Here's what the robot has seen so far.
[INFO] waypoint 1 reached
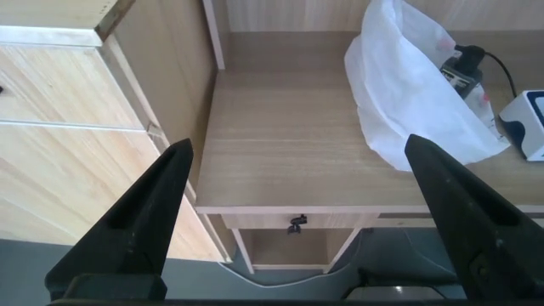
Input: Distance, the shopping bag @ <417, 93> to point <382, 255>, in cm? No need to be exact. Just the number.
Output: 79
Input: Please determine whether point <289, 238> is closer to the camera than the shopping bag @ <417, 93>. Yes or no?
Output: No
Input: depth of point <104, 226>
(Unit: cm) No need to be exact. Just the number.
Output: 8
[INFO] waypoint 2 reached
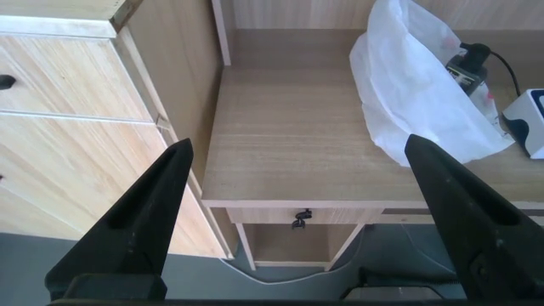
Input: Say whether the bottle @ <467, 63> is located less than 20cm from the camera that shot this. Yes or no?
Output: No
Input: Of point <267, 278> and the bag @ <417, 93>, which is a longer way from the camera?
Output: point <267, 278>
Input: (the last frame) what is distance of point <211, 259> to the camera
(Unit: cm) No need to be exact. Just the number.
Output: 103
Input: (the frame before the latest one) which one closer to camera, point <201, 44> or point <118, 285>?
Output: point <118, 285>
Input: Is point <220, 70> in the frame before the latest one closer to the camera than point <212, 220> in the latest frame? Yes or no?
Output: Yes
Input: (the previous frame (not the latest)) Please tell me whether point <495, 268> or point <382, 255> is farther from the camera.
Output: point <382, 255>
